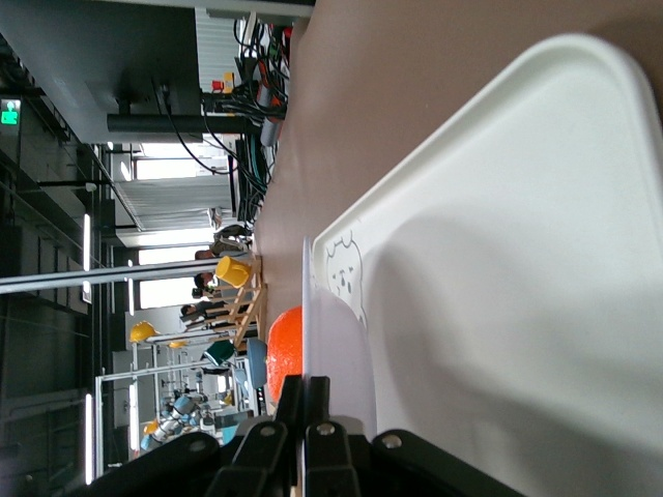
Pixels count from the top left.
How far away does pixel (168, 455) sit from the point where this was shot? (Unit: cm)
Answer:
about 10.4 cm
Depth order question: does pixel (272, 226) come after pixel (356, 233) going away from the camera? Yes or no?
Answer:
yes
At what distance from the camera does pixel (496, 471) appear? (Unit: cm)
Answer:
about 18.5 cm
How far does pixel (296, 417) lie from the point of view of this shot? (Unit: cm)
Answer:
about 13.1 cm
